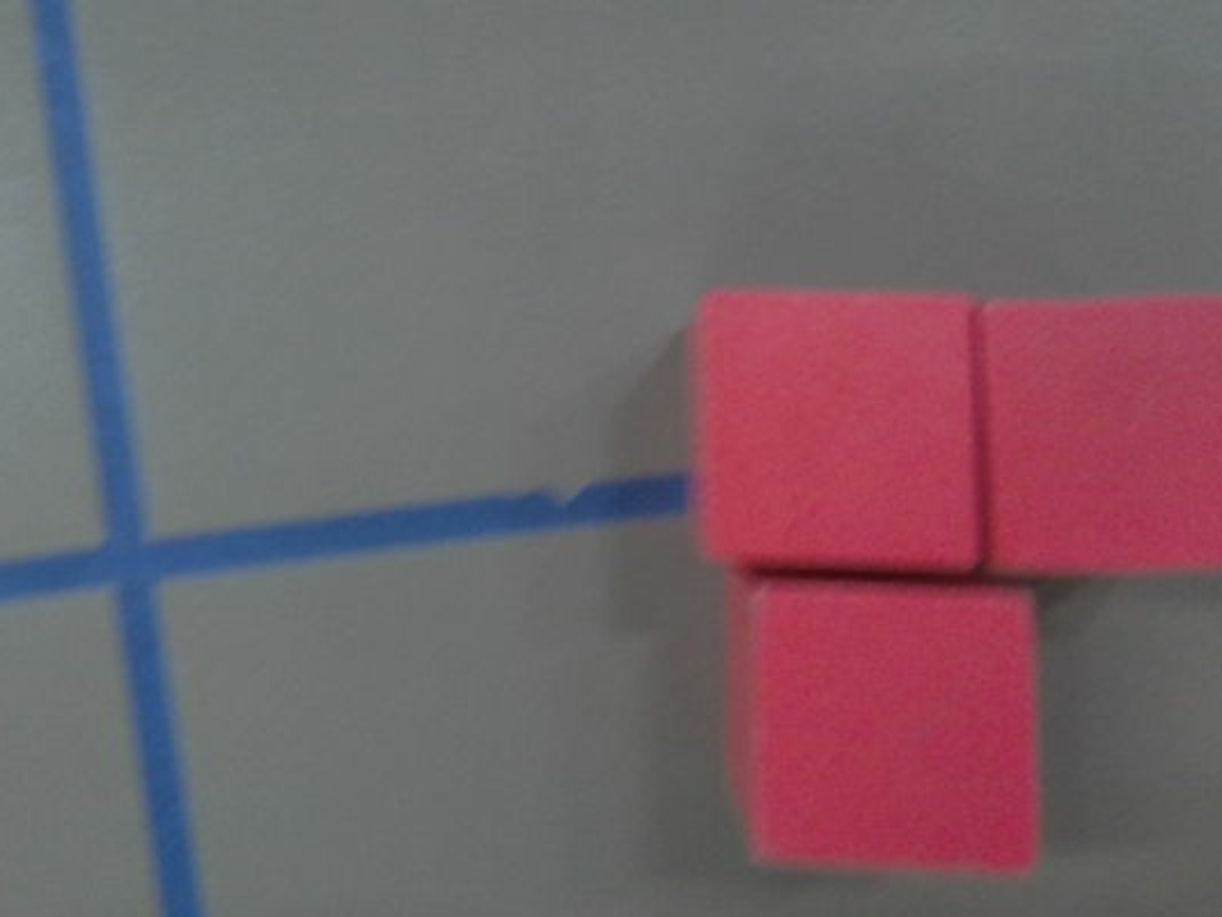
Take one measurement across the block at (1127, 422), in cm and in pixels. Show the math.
Physical size ≈ 5.7 cm
Edges: (1123, 299), (1133, 572)
Apparent size = sqrt((1133 - 1123)^2 + (572 - 299)^2) = 273 px
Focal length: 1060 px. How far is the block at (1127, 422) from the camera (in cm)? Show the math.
Distance = focal length * physical size / apparent size = 1060 * 5.7 / 273 = 22.1 cm
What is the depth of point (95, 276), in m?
0.266
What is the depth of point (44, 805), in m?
0.263
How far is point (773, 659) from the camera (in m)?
0.222
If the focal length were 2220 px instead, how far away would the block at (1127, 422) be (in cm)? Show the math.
Distance = focal length * physical size / apparent size = 2220 * 5.7 / 273 = 46.4 cm
